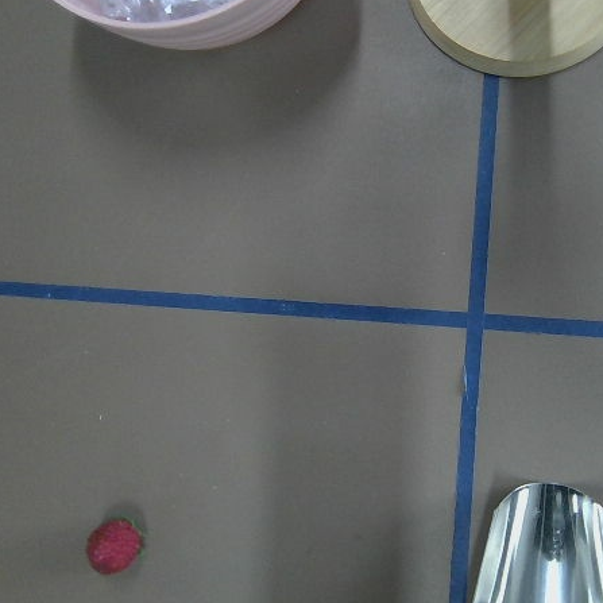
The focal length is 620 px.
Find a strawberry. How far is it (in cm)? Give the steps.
Location: (115, 542)
Edge pixels: (103, 523), (125, 567)
Apparent span = sqrt((125 - 103)**2 + (567 - 523)**2) = 49 px
True span ~ 3.0 cm
Depth = focal length * true span / apparent span = 620 * 3.0 / 49 = 38.0 cm
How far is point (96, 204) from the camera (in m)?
0.43
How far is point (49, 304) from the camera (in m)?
0.42
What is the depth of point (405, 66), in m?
0.41
